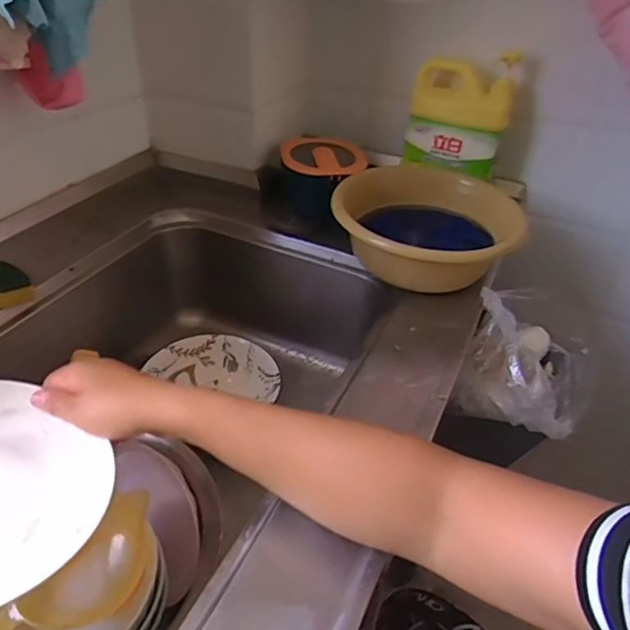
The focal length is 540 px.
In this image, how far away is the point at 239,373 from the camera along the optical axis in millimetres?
809

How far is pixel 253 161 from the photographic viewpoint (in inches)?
32.70

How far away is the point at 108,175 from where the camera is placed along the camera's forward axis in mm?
909

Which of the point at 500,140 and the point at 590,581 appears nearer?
the point at 590,581

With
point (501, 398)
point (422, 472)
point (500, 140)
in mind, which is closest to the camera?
point (422, 472)

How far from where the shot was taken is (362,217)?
2.681 ft

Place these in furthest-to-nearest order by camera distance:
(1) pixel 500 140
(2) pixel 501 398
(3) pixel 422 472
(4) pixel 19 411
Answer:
(1) pixel 500 140 > (2) pixel 501 398 > (4) pixel 19 411 > (3) pixel 422 472

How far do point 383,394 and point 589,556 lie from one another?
0.296m

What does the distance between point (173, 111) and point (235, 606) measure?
28.29 inches

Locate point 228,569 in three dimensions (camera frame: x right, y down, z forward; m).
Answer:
(-0.066, 0.195, 0.409)

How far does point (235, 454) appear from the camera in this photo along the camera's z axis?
40.7cm

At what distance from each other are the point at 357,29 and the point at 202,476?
0.726m

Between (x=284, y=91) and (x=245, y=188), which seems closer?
(x=245, y=188)

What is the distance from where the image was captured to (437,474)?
36.3 centimetres

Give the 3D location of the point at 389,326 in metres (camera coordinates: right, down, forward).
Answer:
(0.092, 0.014, 0.663)

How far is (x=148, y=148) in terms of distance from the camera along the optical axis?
0.889m

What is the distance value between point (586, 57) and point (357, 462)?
0.640m

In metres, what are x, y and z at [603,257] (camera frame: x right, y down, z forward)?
(0.488, -0.096, 0.905)

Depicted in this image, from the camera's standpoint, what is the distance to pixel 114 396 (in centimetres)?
42.5

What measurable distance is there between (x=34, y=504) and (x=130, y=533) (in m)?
0.098

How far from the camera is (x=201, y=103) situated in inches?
32.19

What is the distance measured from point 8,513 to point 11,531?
0.055 feet
